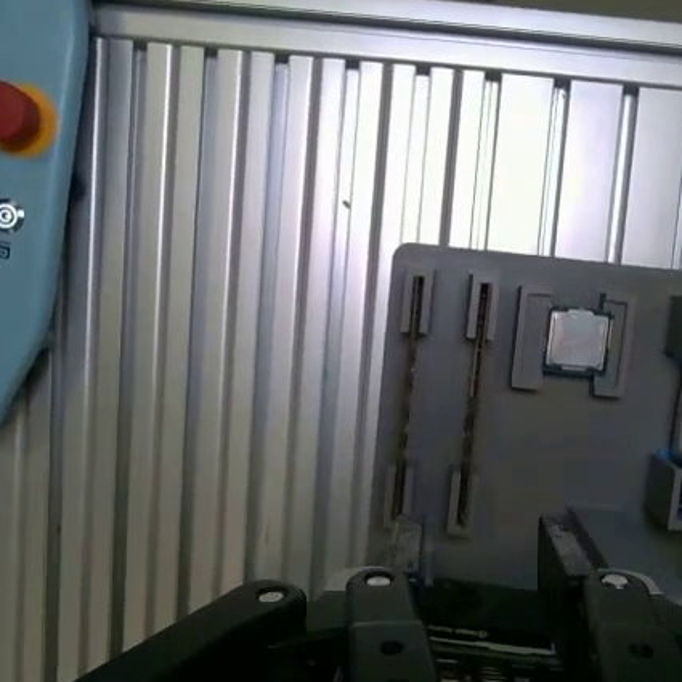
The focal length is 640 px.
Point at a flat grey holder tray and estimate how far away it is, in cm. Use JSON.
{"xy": [564, 454], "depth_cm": 36.8}
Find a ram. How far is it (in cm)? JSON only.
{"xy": [470, 403], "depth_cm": 36.2}
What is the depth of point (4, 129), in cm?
30.5
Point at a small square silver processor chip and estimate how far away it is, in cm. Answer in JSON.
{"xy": [576, 342], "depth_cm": 35.1}
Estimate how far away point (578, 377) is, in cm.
36.4
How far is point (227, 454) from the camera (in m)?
0.38
